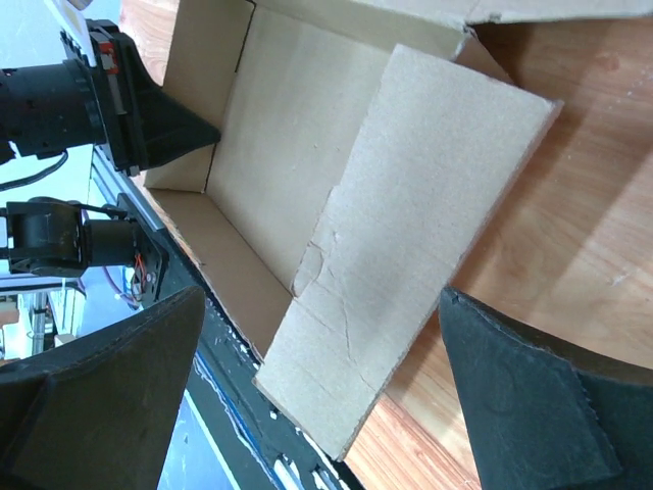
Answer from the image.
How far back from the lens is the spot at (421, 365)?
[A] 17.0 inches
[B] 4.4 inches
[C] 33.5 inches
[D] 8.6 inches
D

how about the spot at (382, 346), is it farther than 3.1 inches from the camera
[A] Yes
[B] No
A

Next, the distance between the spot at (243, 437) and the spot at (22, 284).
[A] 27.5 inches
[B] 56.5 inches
A

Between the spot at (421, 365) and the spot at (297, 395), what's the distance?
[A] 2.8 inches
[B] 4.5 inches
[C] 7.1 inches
A

